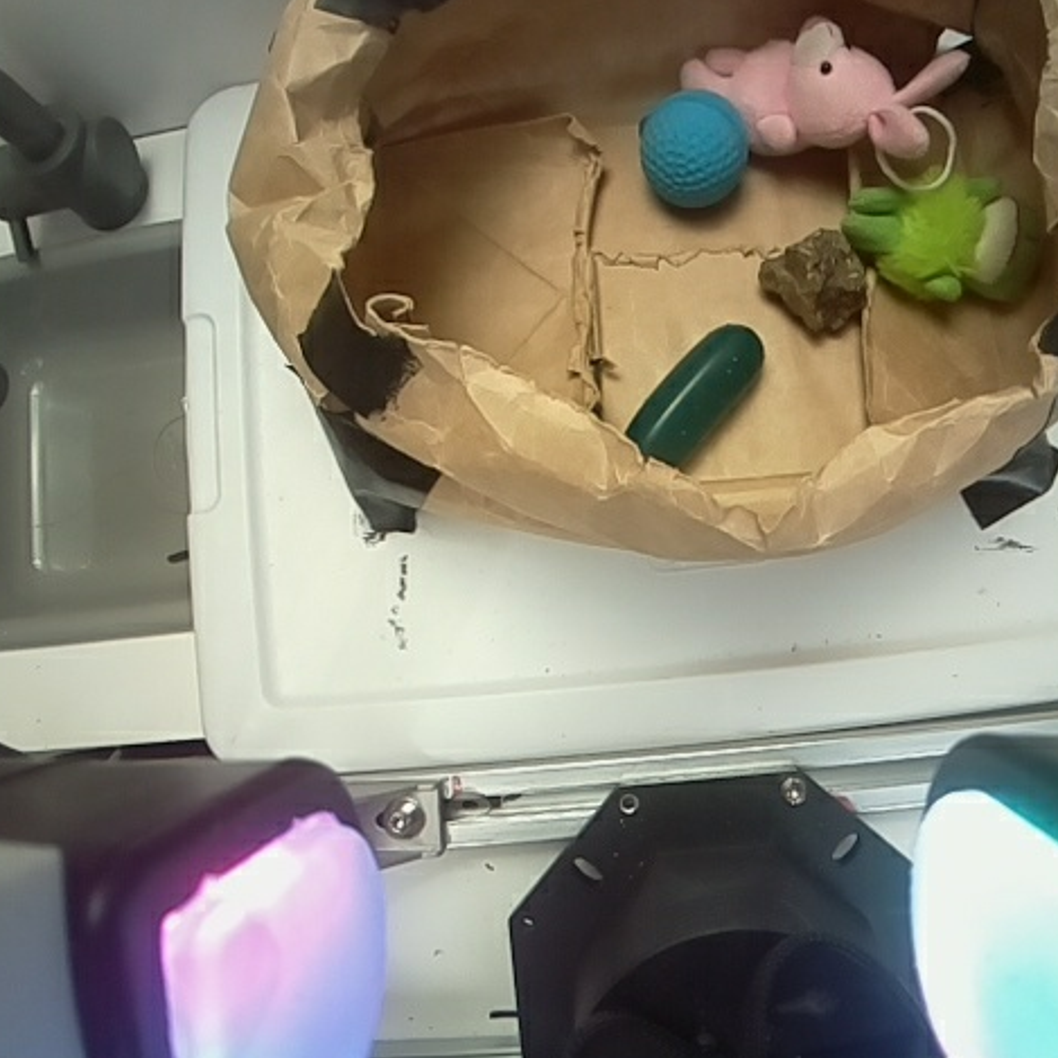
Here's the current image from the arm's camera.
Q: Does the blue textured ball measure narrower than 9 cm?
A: Yep.
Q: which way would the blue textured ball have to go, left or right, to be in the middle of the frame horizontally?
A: left
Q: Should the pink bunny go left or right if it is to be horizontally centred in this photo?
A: left
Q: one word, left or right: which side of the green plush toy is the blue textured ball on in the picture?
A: left
